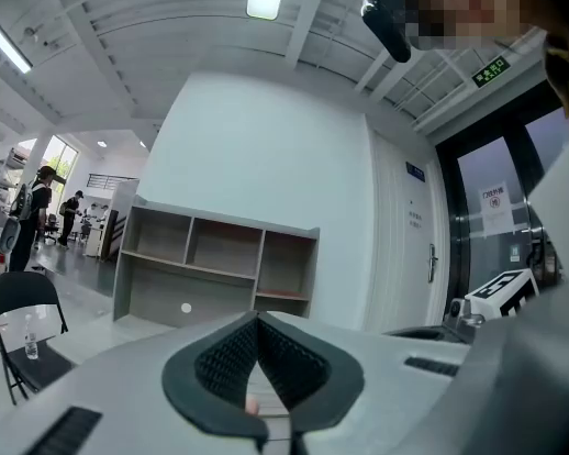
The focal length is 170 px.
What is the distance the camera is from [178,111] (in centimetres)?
80.5

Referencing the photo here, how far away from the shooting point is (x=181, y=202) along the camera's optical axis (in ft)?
2.43

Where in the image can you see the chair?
(17, 292)

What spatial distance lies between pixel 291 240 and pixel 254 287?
302mm

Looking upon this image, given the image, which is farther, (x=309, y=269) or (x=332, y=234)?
(x=332, y=234)

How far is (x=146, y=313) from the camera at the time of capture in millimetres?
595

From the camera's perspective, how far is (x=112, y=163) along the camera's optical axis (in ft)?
9.57

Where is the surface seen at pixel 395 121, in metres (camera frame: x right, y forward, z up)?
(1.186, 1.441, 1.087)

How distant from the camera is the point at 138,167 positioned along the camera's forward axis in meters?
3.28

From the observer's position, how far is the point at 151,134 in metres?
1.96

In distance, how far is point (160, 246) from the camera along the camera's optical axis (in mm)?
675

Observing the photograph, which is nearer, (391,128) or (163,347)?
(163,347)

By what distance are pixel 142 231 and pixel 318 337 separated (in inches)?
36.77

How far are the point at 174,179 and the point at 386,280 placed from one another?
1.47 metres

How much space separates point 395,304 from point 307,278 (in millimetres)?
834

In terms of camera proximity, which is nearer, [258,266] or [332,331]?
[332,331]

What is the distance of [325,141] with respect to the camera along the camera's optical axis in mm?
1074

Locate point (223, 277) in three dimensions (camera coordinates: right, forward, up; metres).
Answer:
(-0.286, 0.729, -0.240)
